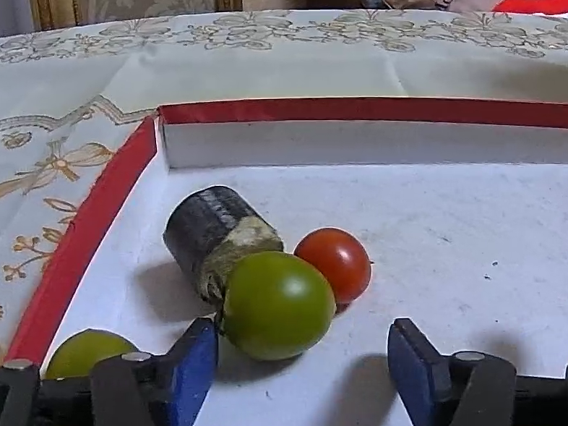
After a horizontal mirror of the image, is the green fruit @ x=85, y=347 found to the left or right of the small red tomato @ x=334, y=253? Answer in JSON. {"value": "right"}
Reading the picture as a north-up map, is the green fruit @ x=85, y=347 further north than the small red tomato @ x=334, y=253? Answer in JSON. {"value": "no"}
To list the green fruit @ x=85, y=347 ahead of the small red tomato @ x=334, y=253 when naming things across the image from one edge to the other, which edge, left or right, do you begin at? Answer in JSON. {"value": "left"}
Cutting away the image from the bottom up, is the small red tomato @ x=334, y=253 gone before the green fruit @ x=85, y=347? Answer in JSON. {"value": "no"}
